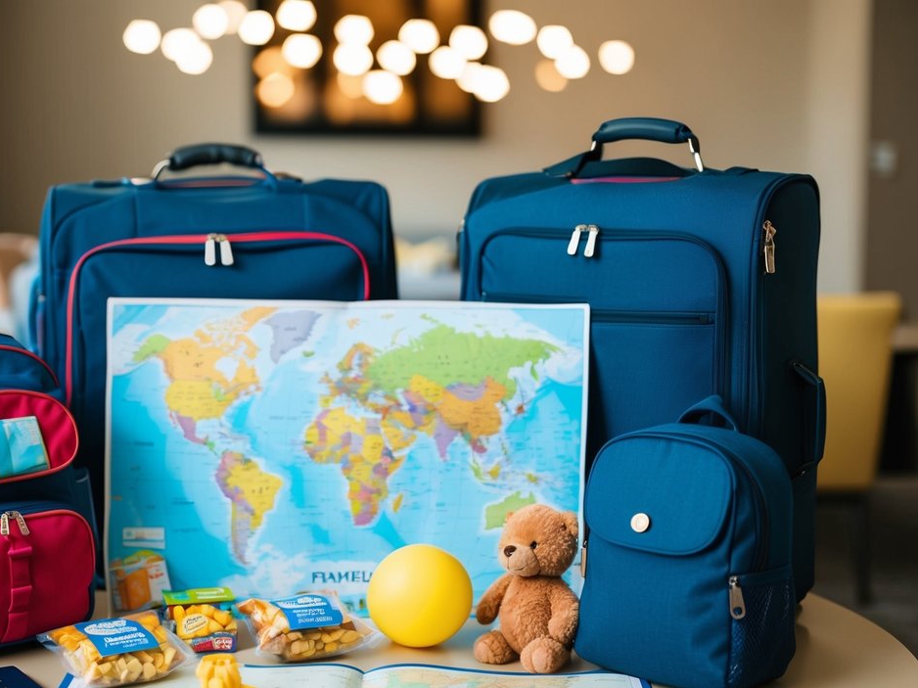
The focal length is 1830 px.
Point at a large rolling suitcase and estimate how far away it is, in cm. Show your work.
Pixel: (670, 290)
Endpoints: (510, 176), (823, 422)
Size in the image = √((823 - 510)² + (422 - 176)²) = 398 px
Physical size ≈ 44.6 cm
Depth = focal length · physical size / size in the image = 1830 · 44.6 / 398 = 205.1 cm
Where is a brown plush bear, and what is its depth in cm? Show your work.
Pixel: (531, 592)
Endpoints: (523, 667), (544, 506)
Size in the image = √((544 - 523)² + (667 - 506)²) = 162 px
Physical size ≈ 17.0 cm
Depth = focal length · physical size / size in the image = 1830 · 17.0 / 162 = 192.0 cm
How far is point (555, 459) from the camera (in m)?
2.066
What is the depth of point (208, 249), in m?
2.165
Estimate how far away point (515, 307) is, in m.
2.093
